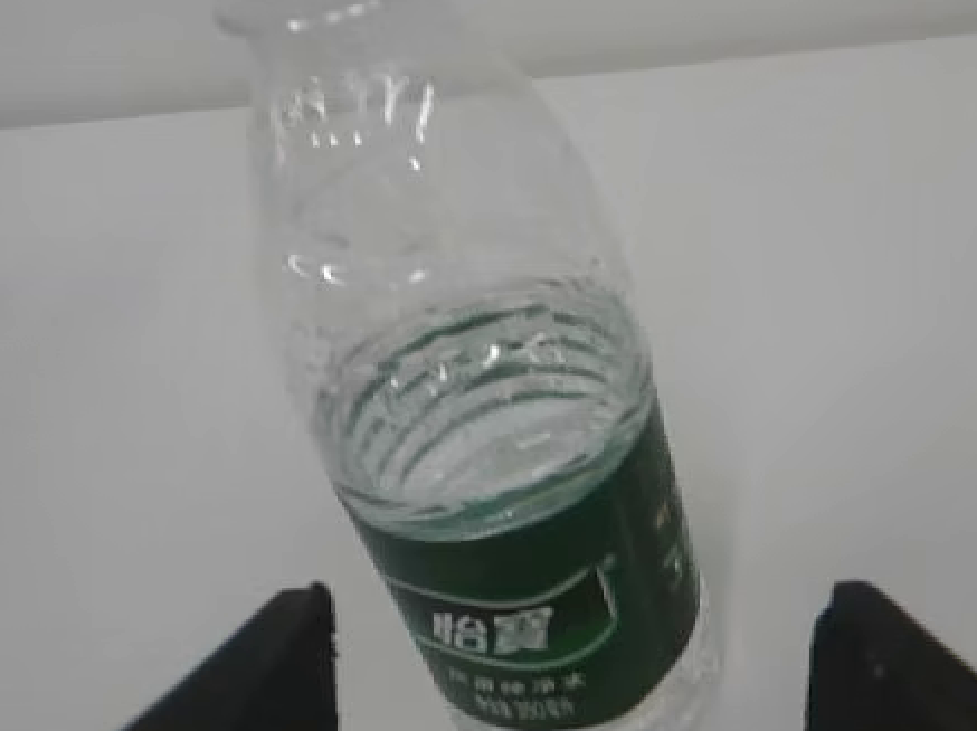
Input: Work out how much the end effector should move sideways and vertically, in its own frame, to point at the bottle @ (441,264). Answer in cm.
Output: Left: 1.8 centimetres / up: 2.1 centimetres.
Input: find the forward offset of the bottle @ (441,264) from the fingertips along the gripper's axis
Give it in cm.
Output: About 6.5 centimetres.
